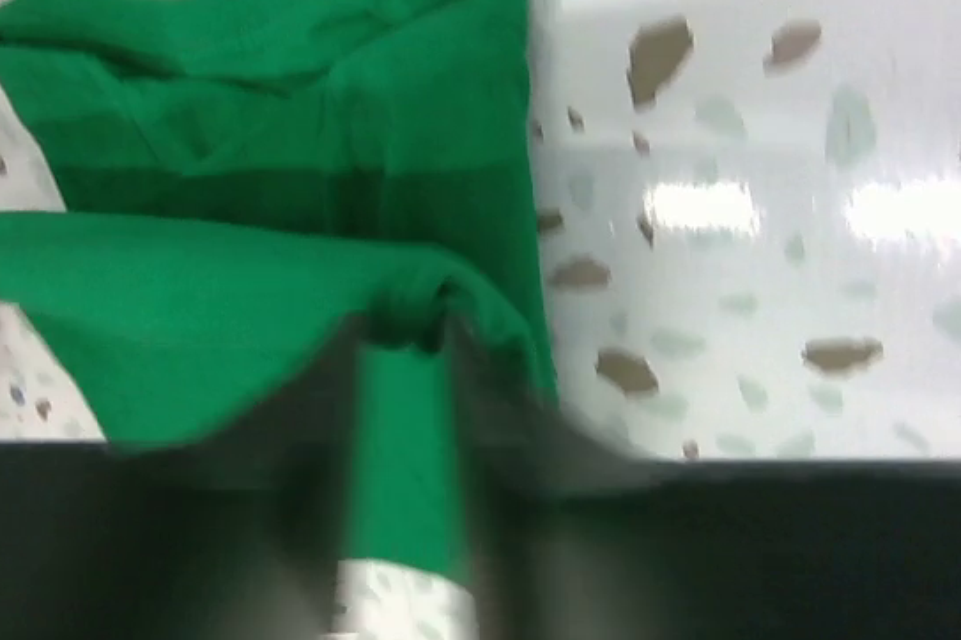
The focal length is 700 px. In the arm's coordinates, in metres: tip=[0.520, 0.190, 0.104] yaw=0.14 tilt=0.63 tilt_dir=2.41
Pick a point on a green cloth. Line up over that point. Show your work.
Green cloth: at (330, 99)
Going straight down, the gripper lands at: (504, 218)
Gap right in the image ≈ -0.058 m
Gap up in the image ≈ 0.029 m
Image right, in the arm's axes = (cos(yaw), sin(yaw)) = (cos(0.14), sin(0.14)) = (0.990, 0.140)
Image up, in the arm's axes = (-sin(yaw), cos(yaw)) = (-0.140, 0.990)
Move = gap right * image right + gap up * image up = -0.058 * (0.990, 0.140) + 0.029 * (-0.140, 0.990) = (-0.061, 0.021) m
Target = tip + move = (0.520, 0.190) + (-0.061, 0.021) = (0.459, 0.211) m
Distance to move = sqrt((-0.061)^2 + 0.021^2) = 0.065 m
Lined up to begin with (within 0.02 m)? 0.065 >= 0.02, so no
